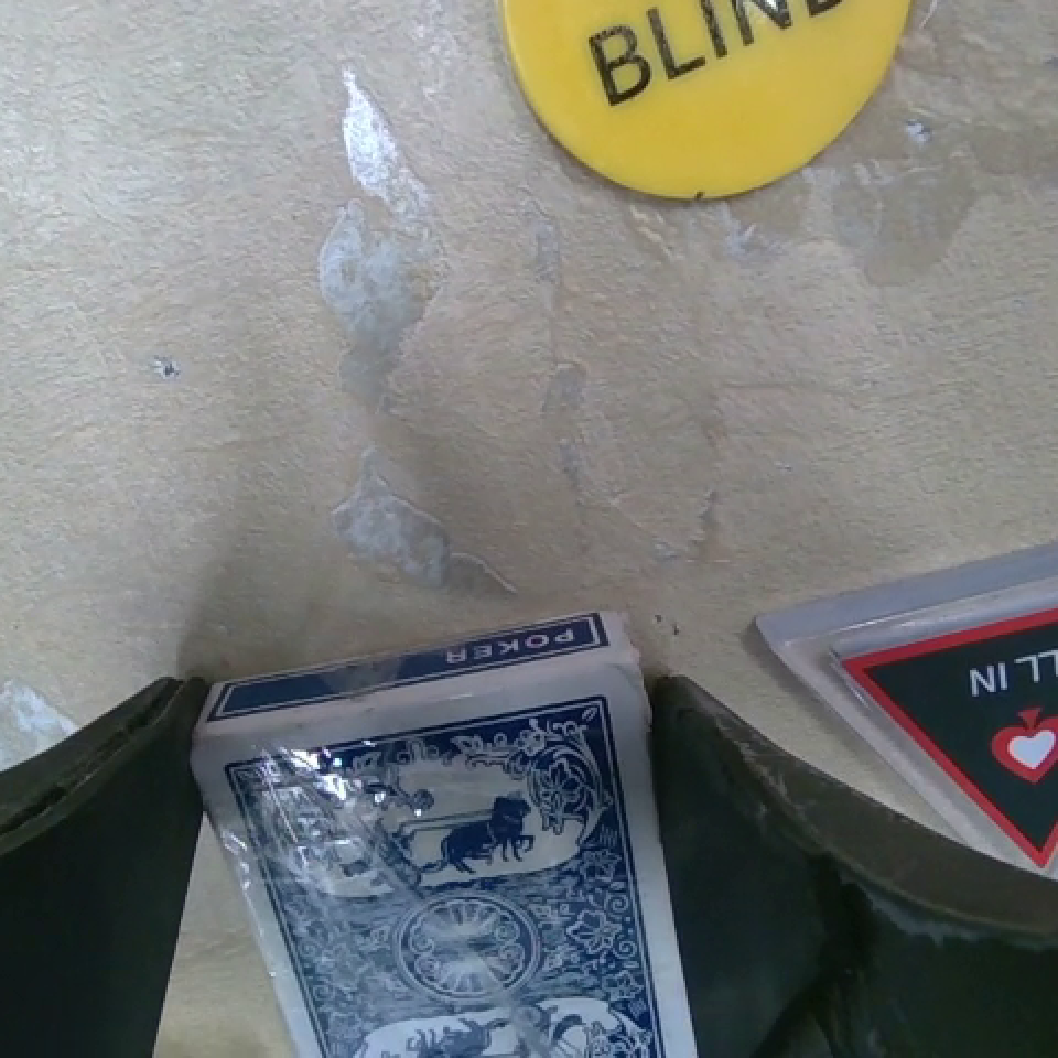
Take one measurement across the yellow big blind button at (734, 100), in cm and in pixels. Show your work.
Real span ≈ 4.3 cm
Edge pixels: (525, 100), (867, 100)
Apparent span = 867 − 525 = 342 px
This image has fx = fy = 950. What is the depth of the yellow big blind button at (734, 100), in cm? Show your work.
Distance = focal length × real span / apparent span = 950 × 4.3 / 342 = 11.9 cm
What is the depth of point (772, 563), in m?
0.144
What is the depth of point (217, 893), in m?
0.166
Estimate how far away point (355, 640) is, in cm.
14.9
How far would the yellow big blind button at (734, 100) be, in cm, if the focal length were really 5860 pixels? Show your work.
Distance = focal length × real span / apparent span = 5860 × 4.3 / 342 = 73.7 cm
